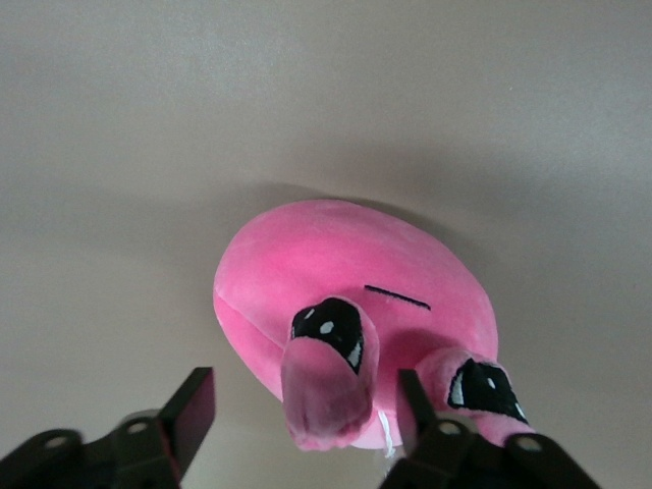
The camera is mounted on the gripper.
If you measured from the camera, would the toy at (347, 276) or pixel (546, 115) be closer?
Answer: the toy at (347, 276)
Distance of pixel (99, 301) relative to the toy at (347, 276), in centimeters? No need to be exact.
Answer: 26 centimeters
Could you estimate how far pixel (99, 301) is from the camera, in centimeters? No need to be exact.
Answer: 35 centimeters
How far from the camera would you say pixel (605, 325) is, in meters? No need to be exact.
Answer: 0.34 meters
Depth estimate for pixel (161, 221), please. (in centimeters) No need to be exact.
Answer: 32 centimeters
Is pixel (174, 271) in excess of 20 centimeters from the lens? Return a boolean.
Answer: true
